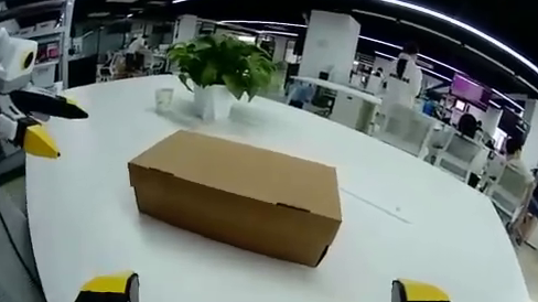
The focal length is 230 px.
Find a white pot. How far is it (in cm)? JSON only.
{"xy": [214, 100], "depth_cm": 75.7}
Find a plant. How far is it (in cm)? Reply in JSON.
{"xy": [214, 60], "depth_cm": 65.9}
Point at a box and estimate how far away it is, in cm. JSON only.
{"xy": [256, 200], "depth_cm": 26.8}
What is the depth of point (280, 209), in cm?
26.7
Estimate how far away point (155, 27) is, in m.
5.462
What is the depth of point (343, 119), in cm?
315.6
